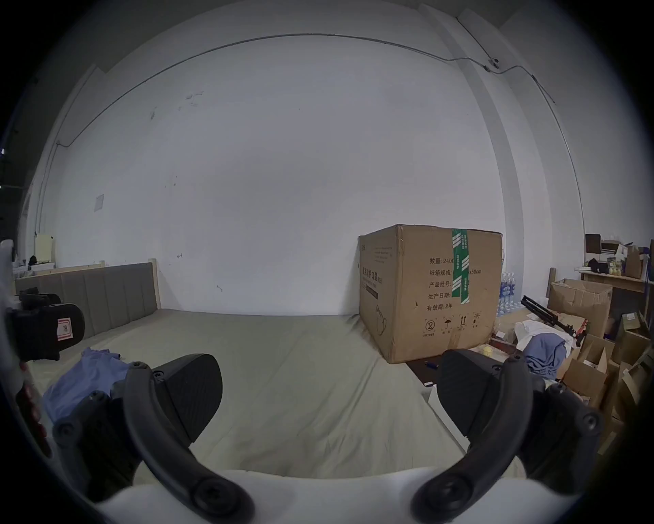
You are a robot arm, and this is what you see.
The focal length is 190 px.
Input: How far from the camera would you say the point at column 247, row 270 is (metres)?
Output: roughly 1.172 m
Input: The point at column 214, row 200 or the point at column 397, row 306, farther from camera?
Output: the point at column 214, row 200
Input: How far is the point at column 473, row 349 from the point at column 337, row 218 (metres)?
Output: roughly 1.028 m
